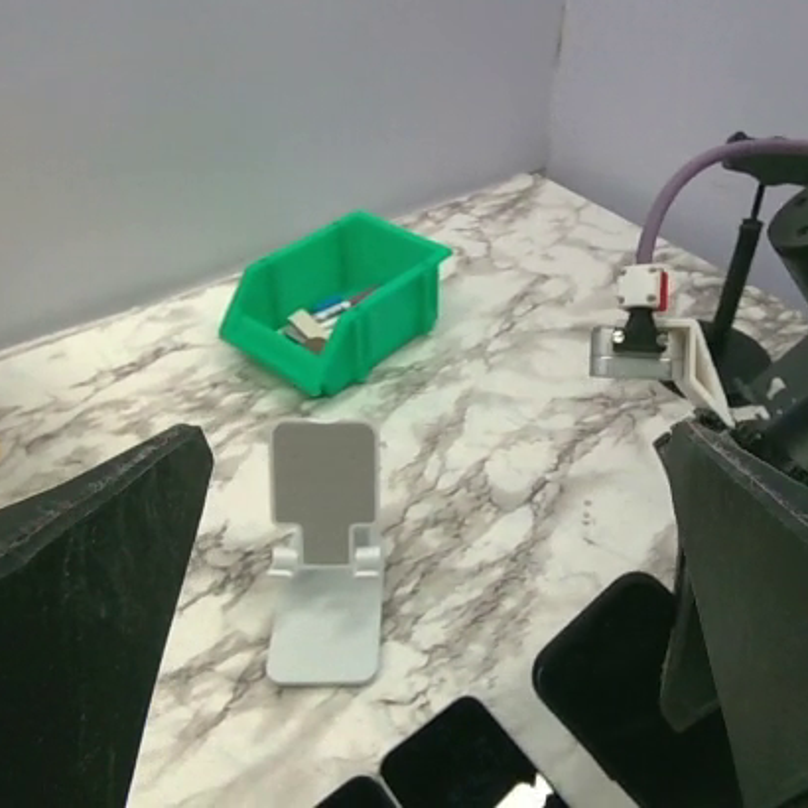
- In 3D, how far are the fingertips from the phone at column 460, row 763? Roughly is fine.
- 34 cm
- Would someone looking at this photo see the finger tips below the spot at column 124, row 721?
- no
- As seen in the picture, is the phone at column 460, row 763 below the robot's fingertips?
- yes
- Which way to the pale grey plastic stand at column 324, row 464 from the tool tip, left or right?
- left
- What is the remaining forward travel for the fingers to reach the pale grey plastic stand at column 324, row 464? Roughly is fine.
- 16 cm
